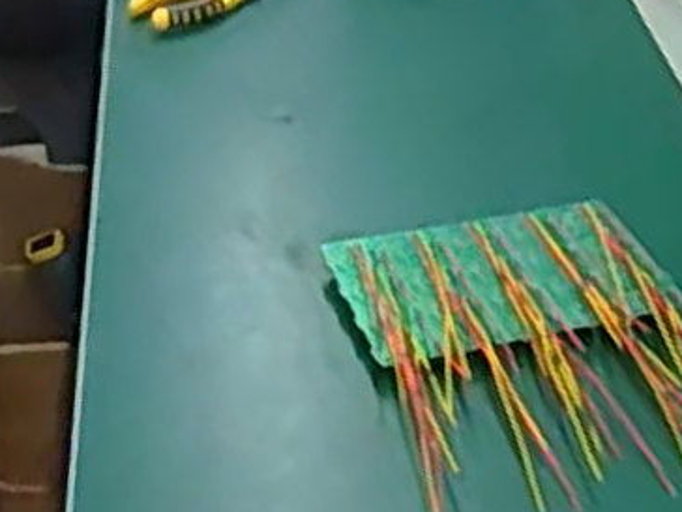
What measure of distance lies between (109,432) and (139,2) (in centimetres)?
43.9

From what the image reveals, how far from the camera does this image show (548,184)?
882 mm

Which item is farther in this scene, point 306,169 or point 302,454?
point 306,169

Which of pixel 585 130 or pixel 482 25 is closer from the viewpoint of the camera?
pixel 585 130

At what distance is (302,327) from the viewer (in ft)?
2.460

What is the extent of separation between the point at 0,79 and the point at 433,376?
92.5cm

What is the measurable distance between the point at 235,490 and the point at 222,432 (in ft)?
0.123

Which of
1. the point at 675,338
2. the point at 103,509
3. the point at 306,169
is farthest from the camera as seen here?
the point at 306,169

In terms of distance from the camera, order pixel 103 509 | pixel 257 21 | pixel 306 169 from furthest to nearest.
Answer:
pixel 257 21 → pixel 306 169 → pixel 103 509

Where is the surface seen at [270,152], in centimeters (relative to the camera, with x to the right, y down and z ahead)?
(-4.6, -6.7, 89.0)

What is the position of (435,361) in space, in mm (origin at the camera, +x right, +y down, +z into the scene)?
(48, 54, 708)

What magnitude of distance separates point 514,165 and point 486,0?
22.5 cm

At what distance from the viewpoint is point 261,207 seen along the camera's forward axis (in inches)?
33.24

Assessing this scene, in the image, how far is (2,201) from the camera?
55.95 inches

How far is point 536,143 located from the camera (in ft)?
3.019

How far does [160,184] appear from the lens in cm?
84.9

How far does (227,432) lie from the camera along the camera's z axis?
0.691 metres

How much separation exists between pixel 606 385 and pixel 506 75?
342mm

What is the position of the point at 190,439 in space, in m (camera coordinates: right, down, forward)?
(-0.076, 0.092, 0.683)

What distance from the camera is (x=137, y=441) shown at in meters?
0.678

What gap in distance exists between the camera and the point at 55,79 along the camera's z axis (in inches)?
58.62

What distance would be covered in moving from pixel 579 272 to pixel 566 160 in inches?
6.05

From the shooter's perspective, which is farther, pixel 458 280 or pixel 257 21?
pixel 257 21
